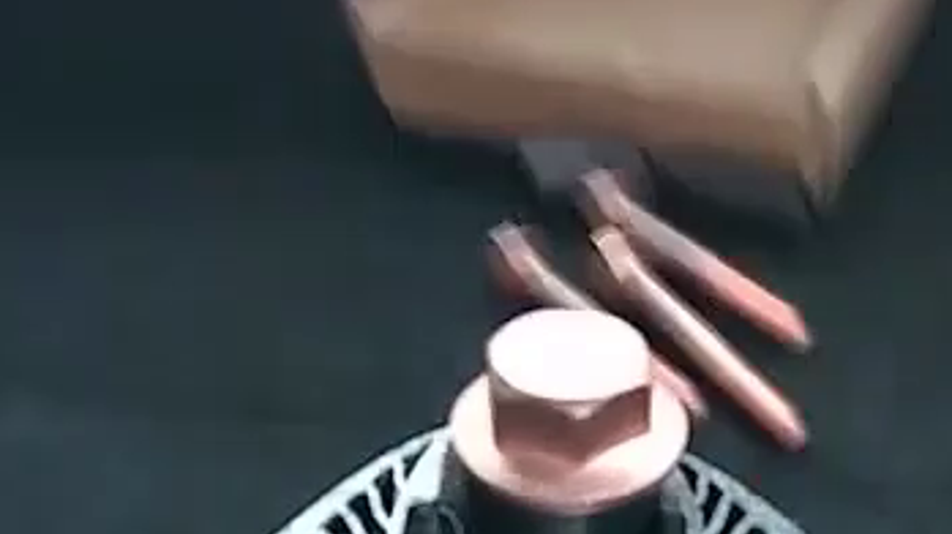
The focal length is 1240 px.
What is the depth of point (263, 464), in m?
0.346
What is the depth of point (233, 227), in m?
0.423
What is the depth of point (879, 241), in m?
0.378
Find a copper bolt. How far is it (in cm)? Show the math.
Pixel: (606, 205)
Edges: (582, 184), (806, 348)
Apparent size = √((806 − 582)² + (348 − 184)²) = 278 px
Physical size ≈ 8.6 cm
Depth = focal length × physical size / apparent size = 1240 × 8.6 / 278 = 38.4 cm
